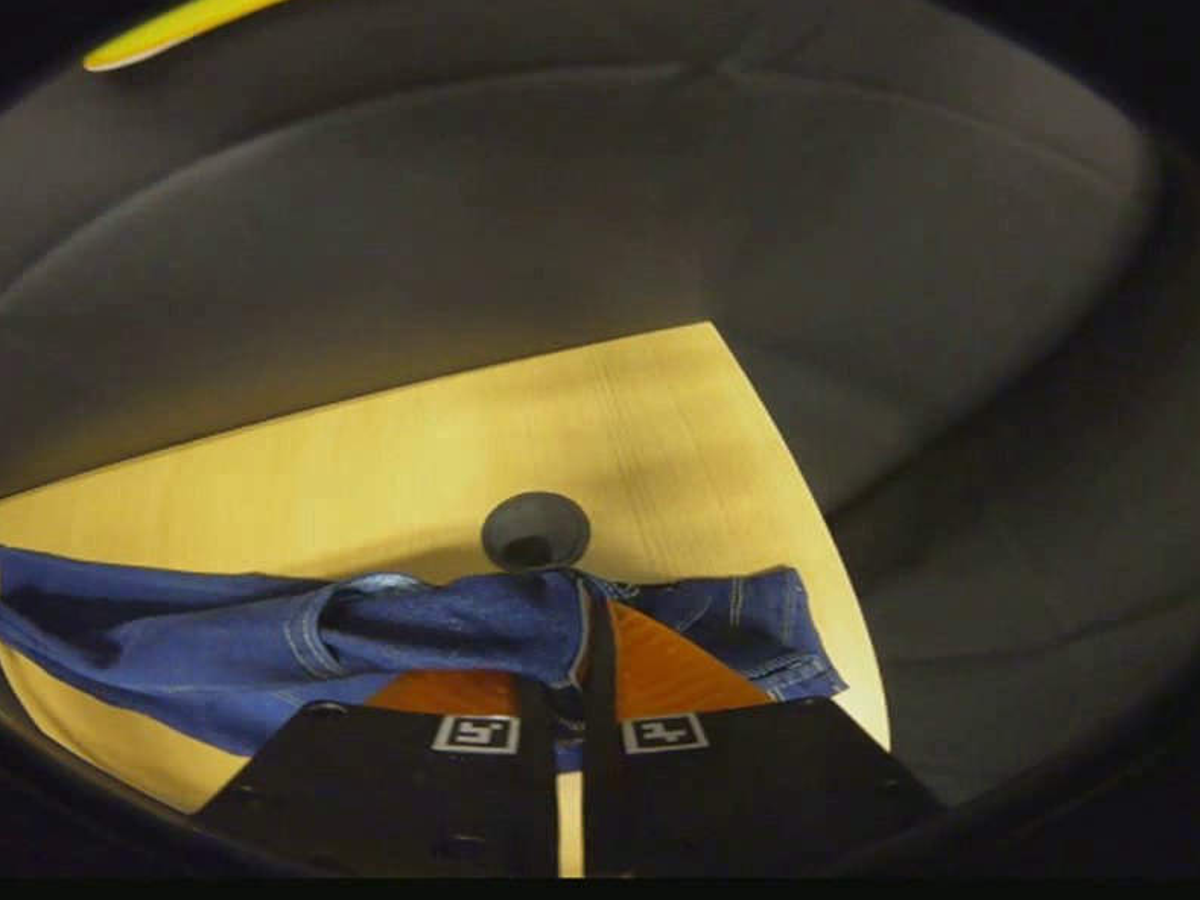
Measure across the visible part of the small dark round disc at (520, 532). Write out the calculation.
Actual span ≈ 5.2 cm
Endpoints: (480, 534), (590, 529)
Span in the image = √((590 − 480)² + (534 − 529)²) = 110 px
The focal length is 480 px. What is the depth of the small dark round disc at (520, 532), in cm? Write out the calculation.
Distance from the camera = focal length × actual span / span in the image = 480 × 5.2 / 110 = 22.7 cm
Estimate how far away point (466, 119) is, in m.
0.130
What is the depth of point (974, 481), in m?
0.297
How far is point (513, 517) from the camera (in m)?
0.229
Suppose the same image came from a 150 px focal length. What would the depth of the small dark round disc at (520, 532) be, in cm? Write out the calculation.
Distance from the camera = focal length × actual span / span in the image = 150 × 5.2 / 110 = 7.1 cm
